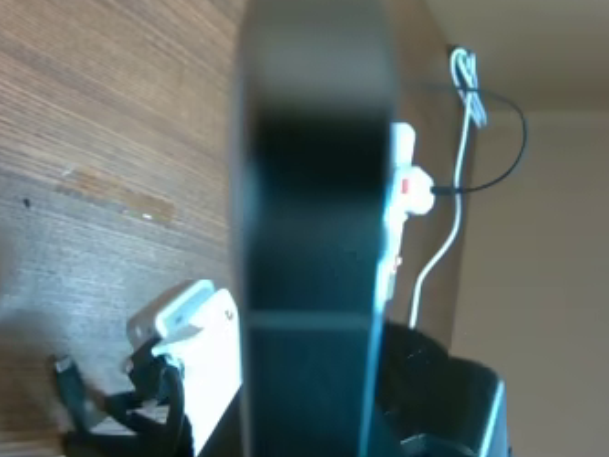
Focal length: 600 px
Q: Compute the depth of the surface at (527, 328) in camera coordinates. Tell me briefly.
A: Somewhere near 981 mm.
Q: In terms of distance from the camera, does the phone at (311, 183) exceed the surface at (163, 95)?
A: No
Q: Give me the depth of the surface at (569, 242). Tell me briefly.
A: It's about 982 mm away.
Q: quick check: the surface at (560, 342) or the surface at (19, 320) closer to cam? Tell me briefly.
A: The nearer one is the surface at (19, 320).
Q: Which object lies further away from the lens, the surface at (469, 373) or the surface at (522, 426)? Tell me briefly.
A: The surface at (522, 426) sits farther back.
